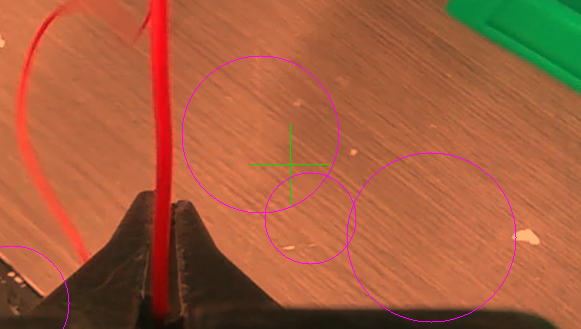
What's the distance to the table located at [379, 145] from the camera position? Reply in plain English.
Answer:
299 mm or so.
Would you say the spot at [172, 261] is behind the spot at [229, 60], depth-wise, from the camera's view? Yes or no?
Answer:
No
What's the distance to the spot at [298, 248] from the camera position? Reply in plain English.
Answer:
It's about 312 mm away.
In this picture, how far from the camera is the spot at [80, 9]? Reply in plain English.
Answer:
Roughly 303 mm from the viewpoint.
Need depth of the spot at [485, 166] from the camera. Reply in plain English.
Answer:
It's about 295 mm away.
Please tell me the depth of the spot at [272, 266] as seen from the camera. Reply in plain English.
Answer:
The camera is 315 mm from the spot at [272, 266].
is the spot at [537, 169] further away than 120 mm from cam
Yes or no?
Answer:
Yes
